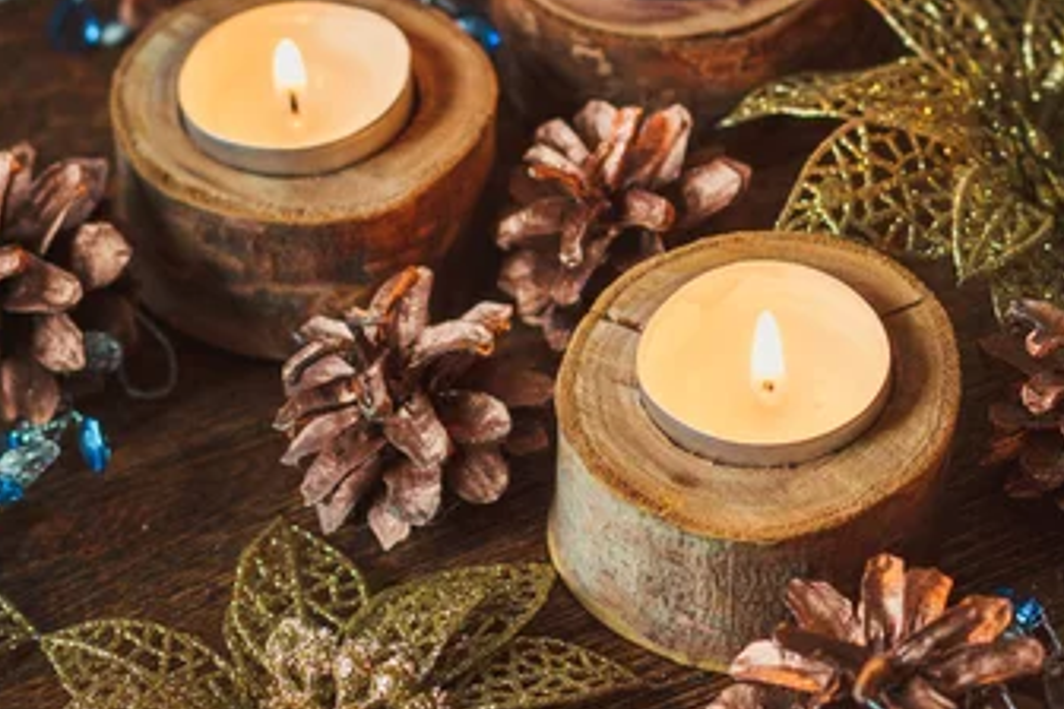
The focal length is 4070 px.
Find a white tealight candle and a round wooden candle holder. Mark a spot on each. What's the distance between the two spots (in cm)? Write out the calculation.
White tealight candle: pixel (764, 365), depth ≈ 60.5 cm
Round wooden candle holder: pixel (736, 517), depth ≈ 59.1 cm
Offset across the image ≈ 2.3 cm
Depth offset = 60.5 - 59.1 = 1.4 cm
Straight-line distance = √(offset across the image² + depth offset²) = √(2.3² + 1.4²) = 2.7 cm
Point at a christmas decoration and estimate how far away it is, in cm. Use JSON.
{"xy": [1049, 147], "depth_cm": 66.1}
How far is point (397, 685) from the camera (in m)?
0.601
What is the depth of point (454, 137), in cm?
65.0
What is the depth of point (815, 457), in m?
0.600
